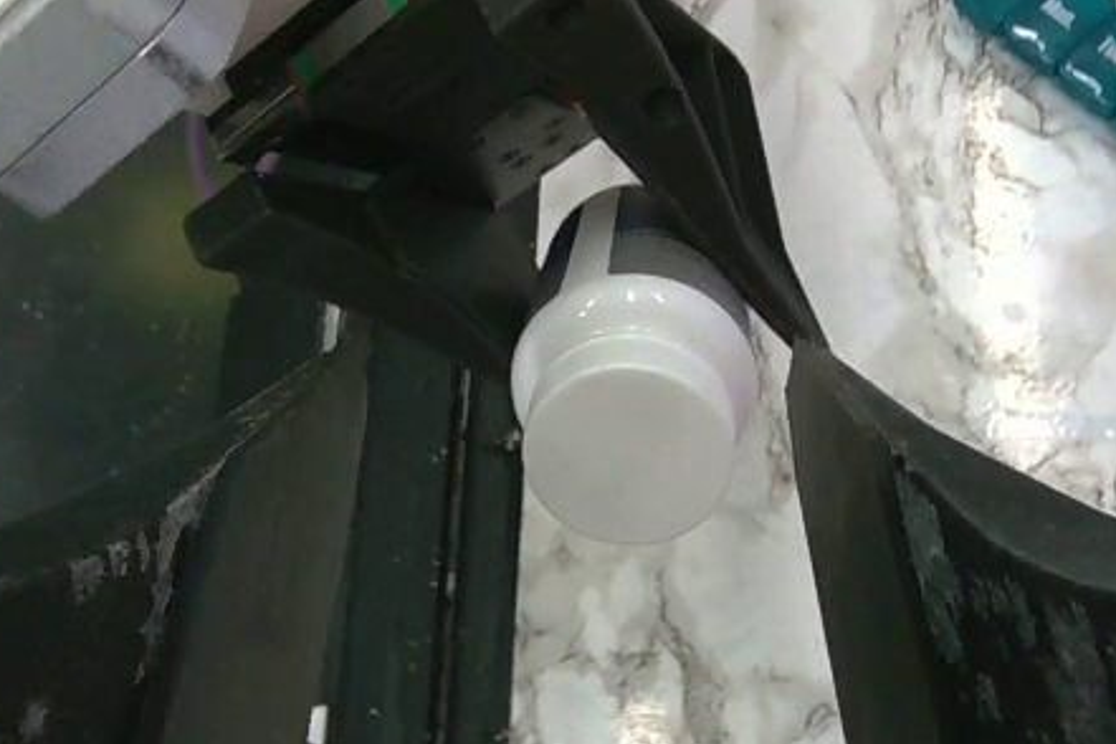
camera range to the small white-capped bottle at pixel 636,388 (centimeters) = 17.4
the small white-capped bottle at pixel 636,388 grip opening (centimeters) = 4.7
